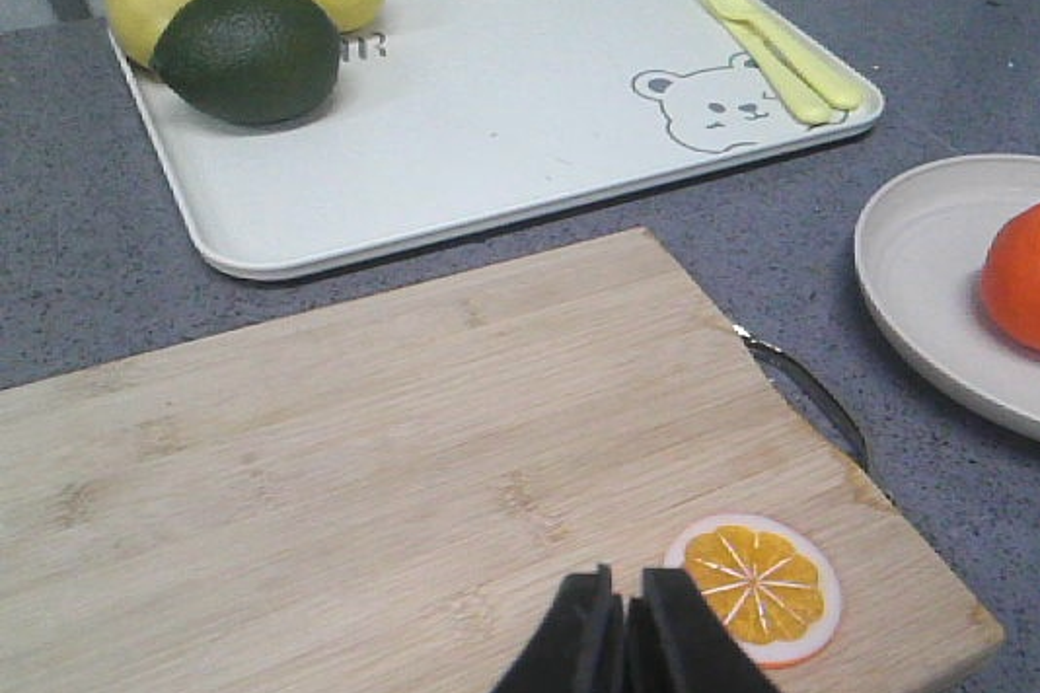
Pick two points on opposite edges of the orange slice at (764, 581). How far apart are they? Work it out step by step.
Physical size ≈ 5.7 cm
Edge pixels: (706, 517), (823, 646)
Size in the image = √((823 − 706)² + (646 − 517)²) = 174 px
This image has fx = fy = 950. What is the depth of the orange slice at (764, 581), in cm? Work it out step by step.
Depth = focal length × physical size ÷ size in the image = 950 × 5.7 ÷ 174 = 31.1 cm
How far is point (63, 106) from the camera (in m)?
0.499
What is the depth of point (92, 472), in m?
0.320
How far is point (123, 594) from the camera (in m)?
0.290
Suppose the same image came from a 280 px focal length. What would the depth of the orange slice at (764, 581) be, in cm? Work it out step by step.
Depth = focal length × physical size ÷ size in the image = 280 × 5.7 ÷ 174 = 9.2 cm
